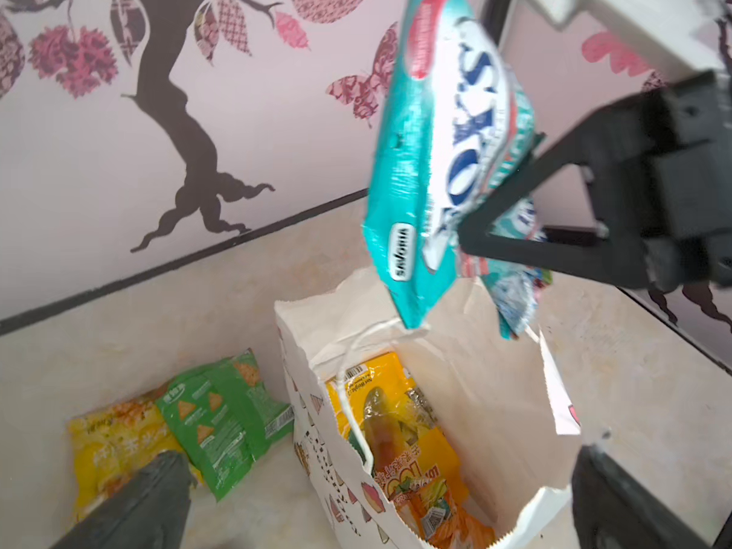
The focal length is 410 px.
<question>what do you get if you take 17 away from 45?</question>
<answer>45 minus 17 is 28.</answer>
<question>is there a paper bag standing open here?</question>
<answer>yes, there's an open paper bag with a snack packet inside it.</answer>
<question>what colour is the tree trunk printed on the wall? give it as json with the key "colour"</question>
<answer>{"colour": "brown"}</answer>
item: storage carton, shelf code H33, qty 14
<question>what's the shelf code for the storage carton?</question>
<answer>the shelf code is H33.</answer>
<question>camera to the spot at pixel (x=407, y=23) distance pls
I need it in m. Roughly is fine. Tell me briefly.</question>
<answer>Its depth is about 0.14 m.</answer>
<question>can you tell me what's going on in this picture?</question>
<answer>a black gripper is holding a packet above an open paper bag, with more snack packets in the bag and on the surface beside it, in front of a wall decorated with trees and butterflies.</answer>
